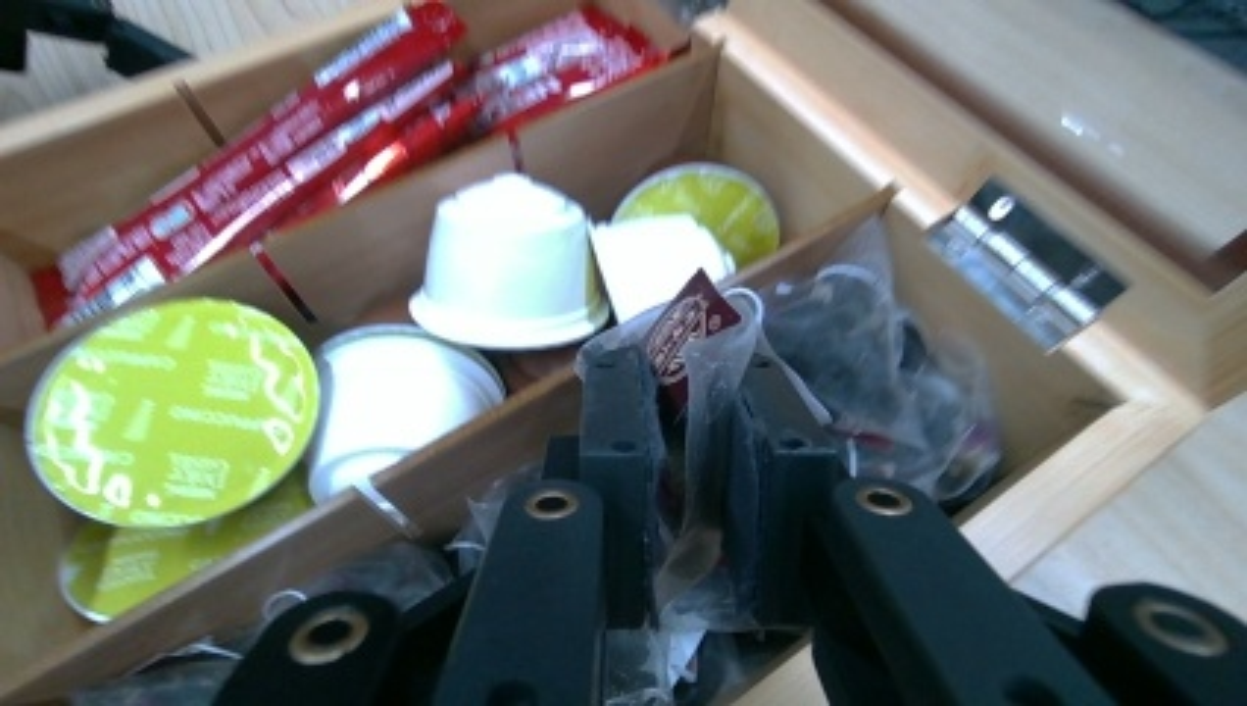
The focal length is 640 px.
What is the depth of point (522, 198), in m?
0.16
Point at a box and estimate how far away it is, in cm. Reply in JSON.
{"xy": [795, 98], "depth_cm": 17.4}
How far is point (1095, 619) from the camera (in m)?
0.06
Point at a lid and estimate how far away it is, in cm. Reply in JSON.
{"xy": [174, 404], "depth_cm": 13.4}
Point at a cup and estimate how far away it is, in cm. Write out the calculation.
Location: (507, 298)
Edge pixels: (427, 261), (592, 261)
Size in the image = 592 - 427 = 165 px
Actual size ≈ 4.1 cm
Distance = focal length * actual size / size in the image = 640 * 4.1 / 165 = 15.9 cm
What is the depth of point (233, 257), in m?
0.15
